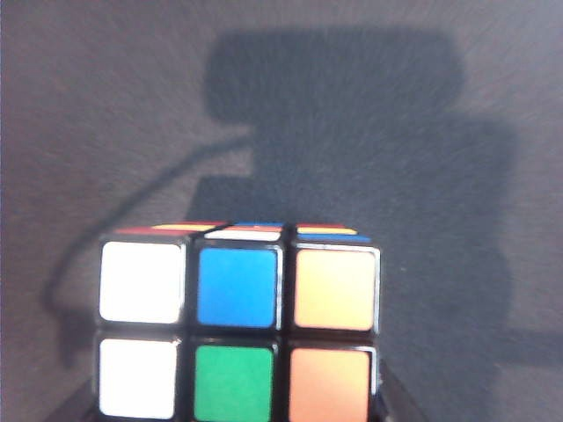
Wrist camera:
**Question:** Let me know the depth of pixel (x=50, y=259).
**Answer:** 14.4 centimeters

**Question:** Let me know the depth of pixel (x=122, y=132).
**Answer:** 13.8 centimeters

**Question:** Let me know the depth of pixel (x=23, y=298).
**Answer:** 14.6 centimeters

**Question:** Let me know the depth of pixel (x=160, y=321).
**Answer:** 8.0 centimeters

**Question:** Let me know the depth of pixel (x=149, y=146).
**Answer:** 13.8 centimeters

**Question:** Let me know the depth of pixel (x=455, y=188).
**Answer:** 13.3 centimeters

